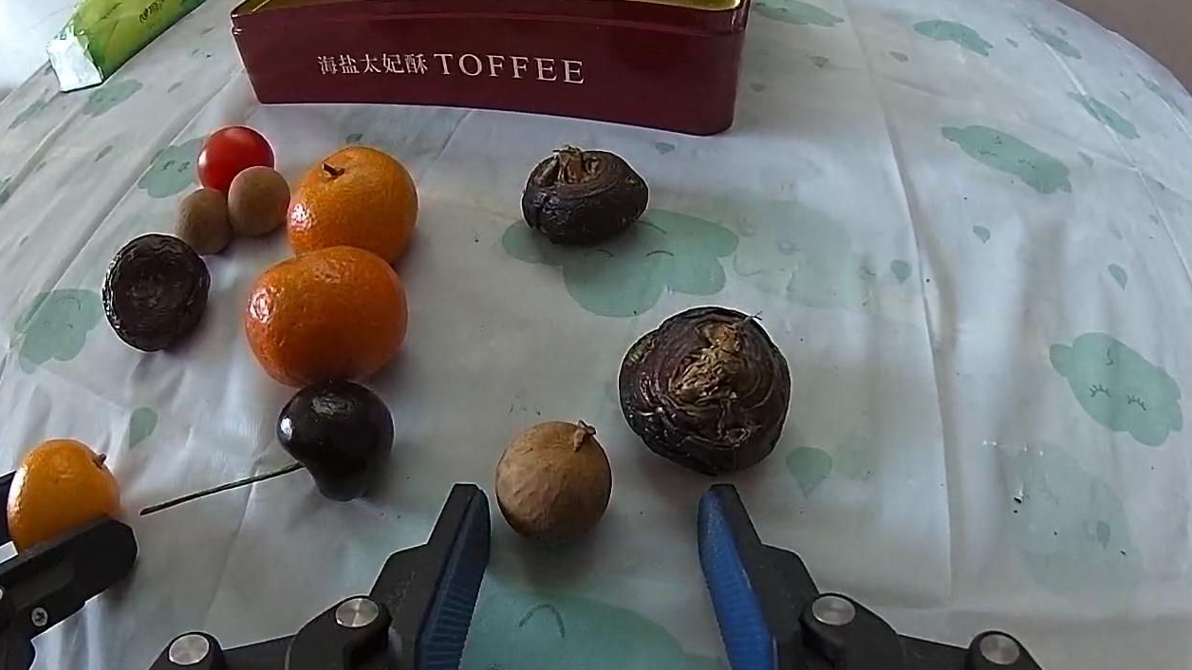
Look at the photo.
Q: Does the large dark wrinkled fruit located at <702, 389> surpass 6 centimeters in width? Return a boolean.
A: false
